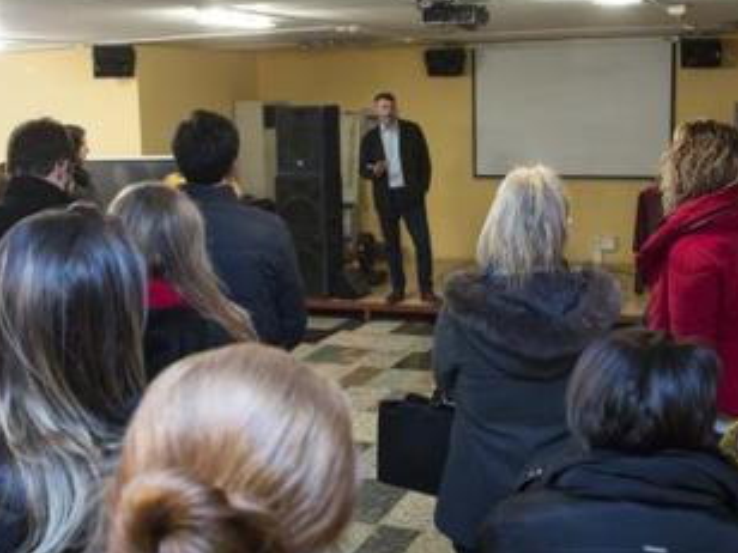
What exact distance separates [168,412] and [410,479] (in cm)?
184

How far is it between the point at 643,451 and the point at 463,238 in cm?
836

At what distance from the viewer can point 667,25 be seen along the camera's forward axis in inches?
306

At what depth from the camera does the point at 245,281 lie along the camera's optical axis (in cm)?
256

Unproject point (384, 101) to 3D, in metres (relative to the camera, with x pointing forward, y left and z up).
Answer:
(7.18, -0.11, 1.29)

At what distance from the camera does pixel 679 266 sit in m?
2.36

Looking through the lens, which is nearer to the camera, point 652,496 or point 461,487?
point 652,496

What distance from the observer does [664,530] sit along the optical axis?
52.5 inches

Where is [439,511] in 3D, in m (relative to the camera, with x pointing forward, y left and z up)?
(2.23, -0.16, -0.53)

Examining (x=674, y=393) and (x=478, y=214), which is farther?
(x=478, y=214)

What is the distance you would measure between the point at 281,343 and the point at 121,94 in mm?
6489

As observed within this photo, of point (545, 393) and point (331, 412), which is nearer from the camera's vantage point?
point (331, 412)

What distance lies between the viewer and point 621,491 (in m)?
1.36

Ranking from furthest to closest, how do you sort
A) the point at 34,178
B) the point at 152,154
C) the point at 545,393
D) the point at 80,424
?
1. the point at 152,154
2. the point at 34,178
3. the point at 545,393
4. the point at 80,424

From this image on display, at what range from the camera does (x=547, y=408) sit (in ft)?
6.74

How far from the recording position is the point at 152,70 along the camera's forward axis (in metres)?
8.66

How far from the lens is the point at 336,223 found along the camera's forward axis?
24.9 ft

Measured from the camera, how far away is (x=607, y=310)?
80.7 inches

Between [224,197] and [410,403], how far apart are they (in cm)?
73

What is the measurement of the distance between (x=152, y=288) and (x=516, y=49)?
772cm

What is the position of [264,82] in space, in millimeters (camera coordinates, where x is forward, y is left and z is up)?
(10174, 1096, 2039)

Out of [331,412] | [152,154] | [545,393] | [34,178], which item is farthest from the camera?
[152,154]

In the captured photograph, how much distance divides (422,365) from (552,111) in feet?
13.4
